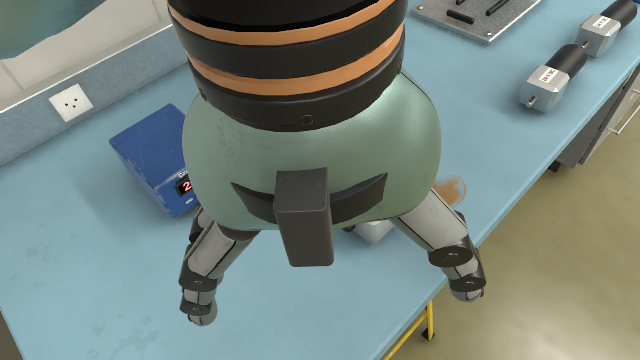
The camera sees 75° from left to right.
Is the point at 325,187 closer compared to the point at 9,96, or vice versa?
the point at 325,187

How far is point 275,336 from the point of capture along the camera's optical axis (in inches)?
20.32

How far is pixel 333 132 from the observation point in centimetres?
11.2

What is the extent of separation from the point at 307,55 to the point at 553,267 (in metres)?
1.613

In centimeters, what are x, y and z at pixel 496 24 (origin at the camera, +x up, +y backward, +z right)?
(32.1, -86.7, 36.5)

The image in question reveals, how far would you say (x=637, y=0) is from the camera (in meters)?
0.896

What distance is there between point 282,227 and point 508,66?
81.5 cm

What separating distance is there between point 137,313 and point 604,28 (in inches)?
35.53

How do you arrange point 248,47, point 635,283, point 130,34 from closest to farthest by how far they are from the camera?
point 248,47, point 130,34, point 635,283

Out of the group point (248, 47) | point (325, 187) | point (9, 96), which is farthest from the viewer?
point (9, 96)

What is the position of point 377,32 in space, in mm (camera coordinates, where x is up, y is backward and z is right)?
(32, -91, 13)

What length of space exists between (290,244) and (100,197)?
66.0 cm

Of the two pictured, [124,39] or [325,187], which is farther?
[124,39]

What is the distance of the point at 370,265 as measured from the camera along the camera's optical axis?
56.5 centimetres

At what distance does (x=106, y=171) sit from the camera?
0.718 meters

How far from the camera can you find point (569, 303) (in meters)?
1.363

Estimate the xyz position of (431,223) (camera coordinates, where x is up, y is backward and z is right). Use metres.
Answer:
(-0.018, -0.171, 0.045)

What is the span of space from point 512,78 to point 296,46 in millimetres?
800

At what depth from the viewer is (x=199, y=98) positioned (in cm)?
12.9

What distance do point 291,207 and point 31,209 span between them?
0.732 m

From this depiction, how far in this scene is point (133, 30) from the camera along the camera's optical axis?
871 mm

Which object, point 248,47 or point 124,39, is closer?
point 248,47

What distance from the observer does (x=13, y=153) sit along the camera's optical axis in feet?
2.458
